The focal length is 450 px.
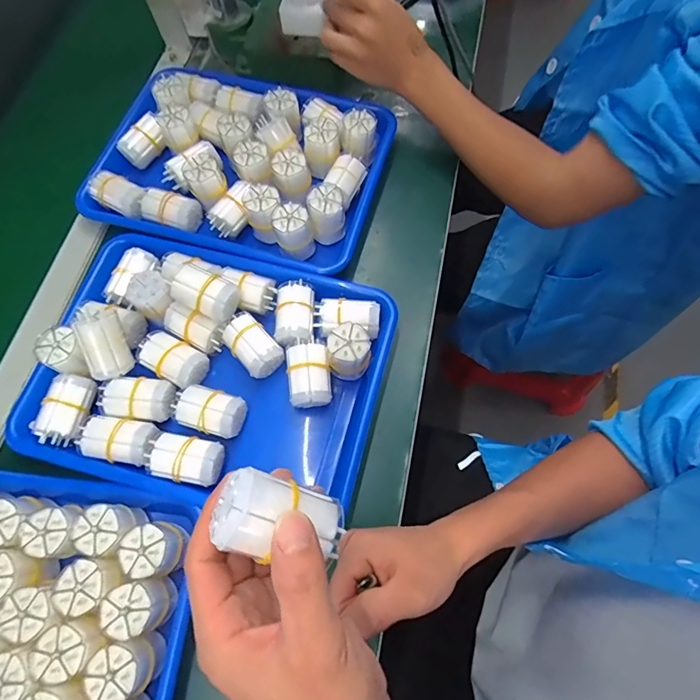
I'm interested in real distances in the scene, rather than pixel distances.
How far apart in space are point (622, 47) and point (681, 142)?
0.146 m

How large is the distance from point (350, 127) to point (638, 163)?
0.290 m

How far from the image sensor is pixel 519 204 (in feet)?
1.683

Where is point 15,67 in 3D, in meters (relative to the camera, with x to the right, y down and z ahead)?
(-0.636, -0.538, 0.852)

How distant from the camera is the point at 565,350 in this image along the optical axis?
2.692 feet

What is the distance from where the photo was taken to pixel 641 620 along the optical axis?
0.269 metres

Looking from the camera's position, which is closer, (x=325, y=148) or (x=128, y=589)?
(x=128, y=589)

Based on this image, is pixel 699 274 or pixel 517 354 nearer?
pixel 699 274

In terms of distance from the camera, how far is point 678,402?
351 millimetres

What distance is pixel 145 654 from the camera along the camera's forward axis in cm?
33.3

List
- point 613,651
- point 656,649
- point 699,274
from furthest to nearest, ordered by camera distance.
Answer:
1. point 699,274
2. point 613,651
3. point 656,649

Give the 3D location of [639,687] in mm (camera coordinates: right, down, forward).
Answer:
(164, 191, 253)

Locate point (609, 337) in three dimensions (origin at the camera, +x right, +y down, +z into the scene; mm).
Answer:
(450, -22, 776)

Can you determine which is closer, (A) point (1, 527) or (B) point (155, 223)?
(A) point (1, 527)

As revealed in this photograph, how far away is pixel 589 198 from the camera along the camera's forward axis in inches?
18.11

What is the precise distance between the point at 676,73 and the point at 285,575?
470mm

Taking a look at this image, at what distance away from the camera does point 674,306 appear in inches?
27.50

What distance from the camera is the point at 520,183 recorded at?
0.489 meters

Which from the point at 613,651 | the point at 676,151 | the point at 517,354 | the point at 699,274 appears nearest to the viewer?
the point at 613,651

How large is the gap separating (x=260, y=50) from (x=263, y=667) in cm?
64.7

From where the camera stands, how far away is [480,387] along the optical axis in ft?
3.836

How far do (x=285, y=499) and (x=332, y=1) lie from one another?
0.542 metres

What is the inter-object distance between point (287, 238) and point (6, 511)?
0.342 m
